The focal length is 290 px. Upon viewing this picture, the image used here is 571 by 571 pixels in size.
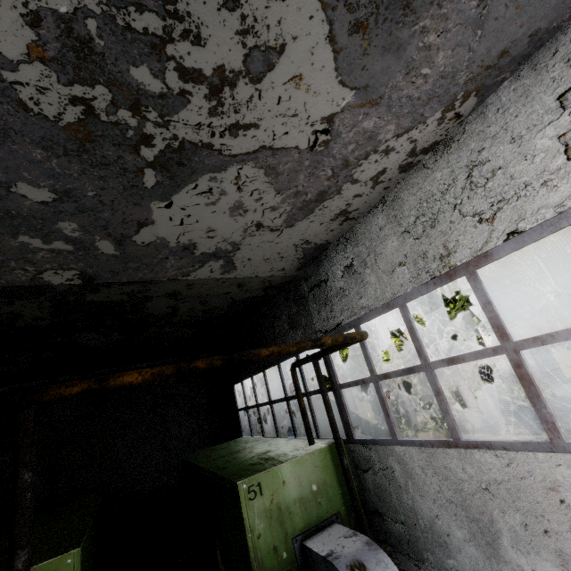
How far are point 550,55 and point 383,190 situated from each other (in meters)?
2.45

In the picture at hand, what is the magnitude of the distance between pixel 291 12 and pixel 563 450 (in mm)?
5357

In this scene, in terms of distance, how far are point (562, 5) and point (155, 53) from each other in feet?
13.3

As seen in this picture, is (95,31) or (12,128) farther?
(12,128)

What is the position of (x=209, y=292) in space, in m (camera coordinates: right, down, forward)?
(-1.99, 0.17, 7.45)

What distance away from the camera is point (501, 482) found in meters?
3.87

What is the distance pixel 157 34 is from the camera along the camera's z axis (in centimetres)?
230

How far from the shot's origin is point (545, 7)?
2877 mm

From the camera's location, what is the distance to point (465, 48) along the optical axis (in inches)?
121

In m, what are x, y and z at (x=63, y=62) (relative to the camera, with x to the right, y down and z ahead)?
(-1.80, -1.80, 2.31)

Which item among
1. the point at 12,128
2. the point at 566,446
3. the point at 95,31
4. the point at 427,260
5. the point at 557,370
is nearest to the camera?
the point at 95,31

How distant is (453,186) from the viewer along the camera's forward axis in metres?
4.21

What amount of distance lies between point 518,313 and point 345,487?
5.68 metres

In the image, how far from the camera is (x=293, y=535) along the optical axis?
169 inches

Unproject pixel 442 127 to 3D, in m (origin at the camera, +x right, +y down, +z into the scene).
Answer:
(2.24, -2.25, 4.06)

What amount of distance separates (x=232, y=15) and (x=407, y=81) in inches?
80.9

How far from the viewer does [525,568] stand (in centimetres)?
368

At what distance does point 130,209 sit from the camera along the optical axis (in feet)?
13.1

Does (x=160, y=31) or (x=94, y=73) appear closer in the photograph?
(x=160, y=31)

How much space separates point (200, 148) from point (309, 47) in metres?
1.54

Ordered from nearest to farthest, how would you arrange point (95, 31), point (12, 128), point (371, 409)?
point (95, 31) → point (12, 128) → point (371, 409)

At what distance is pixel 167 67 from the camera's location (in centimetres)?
253

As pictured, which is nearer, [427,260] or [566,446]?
[566,446]
